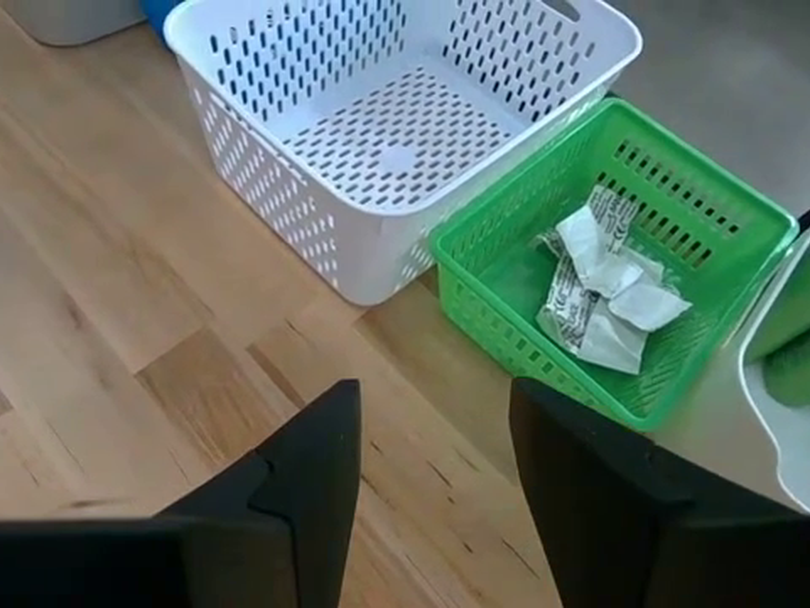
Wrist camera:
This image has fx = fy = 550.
(1) in the photo, does the white perforated basket @ (282,102) have to go down or up to get to the green basket @ (719,210)?
1) up
2) down
Solution: 2
(2) left or right: which way does the white perforated basket @ (282,102) go to reach the green basket @ (719,210)?
1) right
2) left
Solution: 1
(3) If the gripper were moved 10 cm forward, would its fingertips stop short of the white perforated basket @ (282,102)?
1) Yes
2) No
Solution: 1
